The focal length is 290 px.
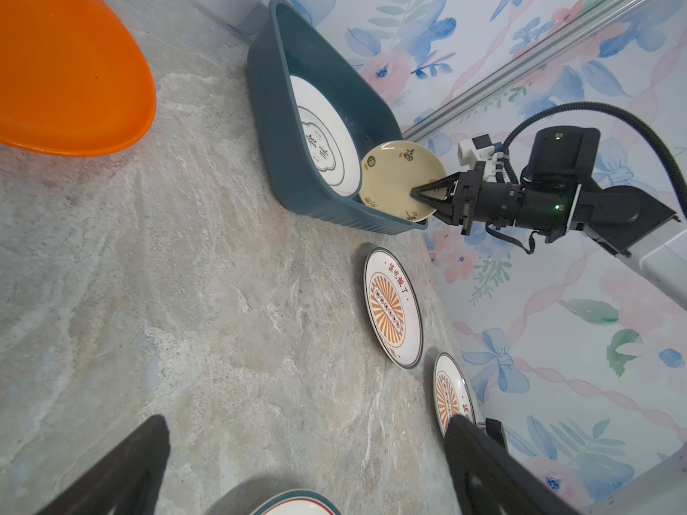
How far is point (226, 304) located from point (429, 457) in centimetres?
38.5

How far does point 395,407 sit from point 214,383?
0.914 feet

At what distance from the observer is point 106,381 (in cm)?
15.2

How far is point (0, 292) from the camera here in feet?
0.418

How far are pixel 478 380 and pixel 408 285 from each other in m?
0.387

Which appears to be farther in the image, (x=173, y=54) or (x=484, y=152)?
(x=484, y=152)

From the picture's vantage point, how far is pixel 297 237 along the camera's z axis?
34.3cm

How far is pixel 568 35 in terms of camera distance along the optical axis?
647mm

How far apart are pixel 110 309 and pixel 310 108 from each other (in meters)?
0.369

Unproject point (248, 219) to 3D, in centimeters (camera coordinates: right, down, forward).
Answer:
(-9.8, -3.6, 28.5)

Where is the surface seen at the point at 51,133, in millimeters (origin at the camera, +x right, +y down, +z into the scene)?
(-183, -73, 162)

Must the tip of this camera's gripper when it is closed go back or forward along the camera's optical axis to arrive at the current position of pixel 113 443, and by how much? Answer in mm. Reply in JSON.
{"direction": "forward", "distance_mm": 55}

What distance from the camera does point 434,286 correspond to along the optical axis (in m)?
0.707

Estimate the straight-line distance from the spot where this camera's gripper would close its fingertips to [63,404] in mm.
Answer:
144

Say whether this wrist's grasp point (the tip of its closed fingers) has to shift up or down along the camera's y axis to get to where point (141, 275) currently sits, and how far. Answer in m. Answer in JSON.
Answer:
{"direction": "up", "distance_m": 0.041}

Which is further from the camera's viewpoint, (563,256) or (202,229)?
(563,256)

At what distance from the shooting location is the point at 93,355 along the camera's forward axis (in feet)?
0.495

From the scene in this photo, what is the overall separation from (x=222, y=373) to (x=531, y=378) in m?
0.726

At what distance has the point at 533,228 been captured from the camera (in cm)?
44.7

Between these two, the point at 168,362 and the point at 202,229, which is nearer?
the point at 168,362

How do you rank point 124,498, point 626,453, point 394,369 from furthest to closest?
point 626,453 > point 394,369 > point 124,498

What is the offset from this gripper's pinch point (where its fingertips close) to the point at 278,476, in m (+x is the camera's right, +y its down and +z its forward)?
(-0.042, 0.114, 0.134)

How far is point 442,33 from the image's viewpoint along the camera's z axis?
0.558 metres

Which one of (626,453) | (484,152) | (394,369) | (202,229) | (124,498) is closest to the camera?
(124,498)

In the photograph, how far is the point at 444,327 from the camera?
26.72 inches

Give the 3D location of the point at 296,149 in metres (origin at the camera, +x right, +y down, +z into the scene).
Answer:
(-0.048, -0.099, 0.283)

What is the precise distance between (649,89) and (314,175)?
0.707 m
